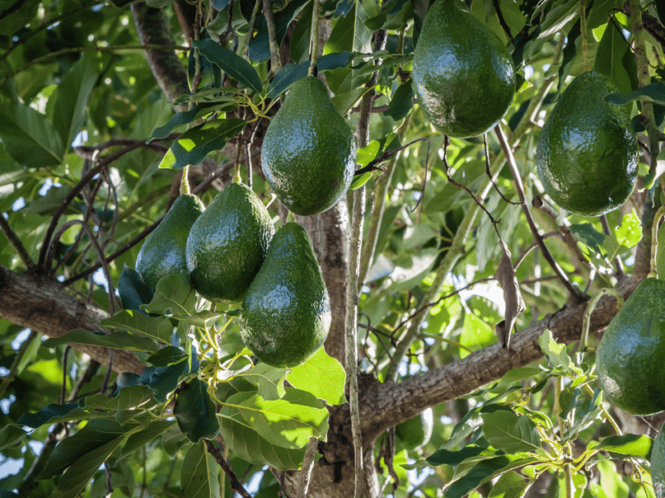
Roughly how long would you say the green avocado at 587,150 is?
=> about 0.100 meters
Hey, how wide's the green avocado at 587,150?
=> about 0.071 meters
Whats the length of the dried leaf at 509,295
=> about 0.100 meters
